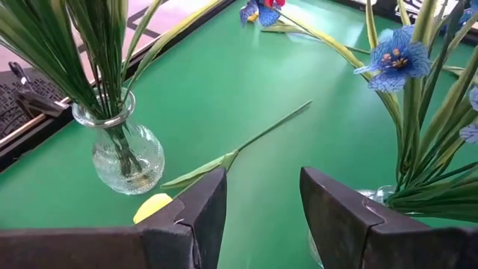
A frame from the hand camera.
Euclidean distance to the blue bloom located at (x=399, y=56) from fingertips (inches)	3.4
